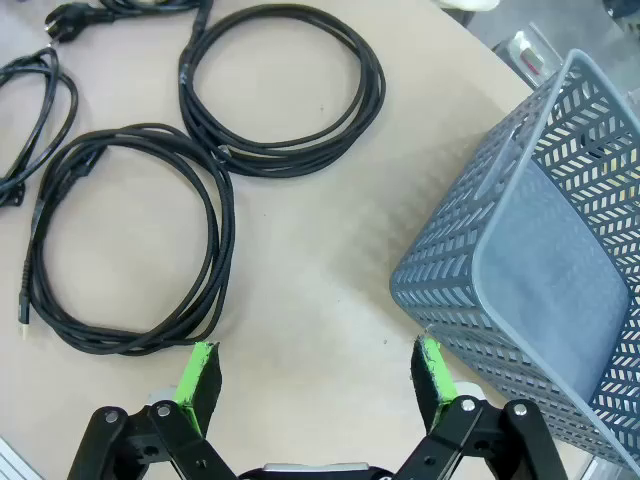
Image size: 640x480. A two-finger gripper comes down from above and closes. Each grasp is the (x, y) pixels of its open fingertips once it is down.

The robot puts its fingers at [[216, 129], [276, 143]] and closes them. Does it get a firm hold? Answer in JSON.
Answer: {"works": false, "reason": "misses"}

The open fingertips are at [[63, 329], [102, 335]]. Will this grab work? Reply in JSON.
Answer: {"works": false, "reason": "too_narrow"}

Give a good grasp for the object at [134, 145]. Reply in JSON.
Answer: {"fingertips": [[191, 253], [248, 264]]}

